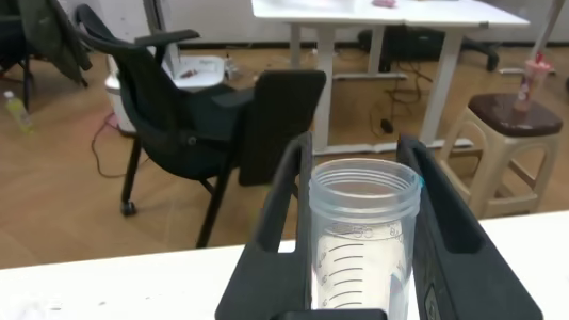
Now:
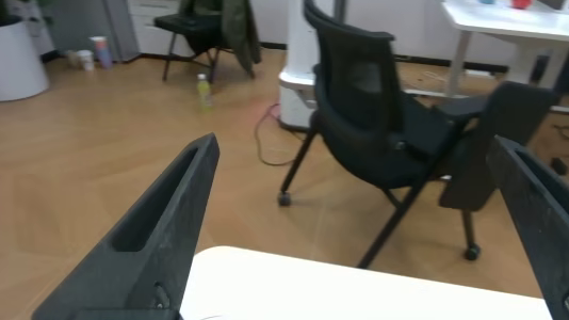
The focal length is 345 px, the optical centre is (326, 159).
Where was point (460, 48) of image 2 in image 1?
[294, 30]
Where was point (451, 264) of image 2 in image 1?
[295, 231]
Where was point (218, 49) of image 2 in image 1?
[30, 59]
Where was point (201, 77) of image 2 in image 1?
[9, 95]
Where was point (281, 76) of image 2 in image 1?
[108, 82]
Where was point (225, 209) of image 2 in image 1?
[61, 234]
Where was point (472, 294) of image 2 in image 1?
[151, 261]
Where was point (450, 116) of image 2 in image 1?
[227, 108]
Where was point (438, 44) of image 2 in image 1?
[282, 27]
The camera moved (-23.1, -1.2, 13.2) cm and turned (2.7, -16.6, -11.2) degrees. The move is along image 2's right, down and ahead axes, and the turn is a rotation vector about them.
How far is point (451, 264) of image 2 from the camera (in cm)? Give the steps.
Same point in image 1: (295, 231)
Lens distortion: small
Without the rotation = (295, 231) rotated by (-2.7, 16.6, 11.2) degrees = (380, 251)
Disparity in x = 380 - 451 = -71 px
Pixels from centre = 380 - 326 = 54 px
Depth = (focal length * move right - pixels from centre * move ahead) / disparity = (345 * (-23.1) - 54 * 13.2) / (-71) = (-7969.5 - 712.8) / (-71) = -8682.3 / (-71) = 122.3 cm
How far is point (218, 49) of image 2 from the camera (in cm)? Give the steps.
Same point in image 1: (30, 59)
Lens distortion: small
Without the rotation = (30, 59) rotated by (-2.7, 16.6, 11.2) degrees = (192, 54)
Disparity in x = 192 - 218 = -26 px
Pixels from centre = 192 - 326 = -134 px
Depth = (focal length * move right - pixels from centre * move ahead) / disparity = (345 * (-23.1) - (-134) * 13.2) / (-26) = (-7969.5 - (-1768.8)) / (-26) = -6200.7 / (-26) = 238.5 cm
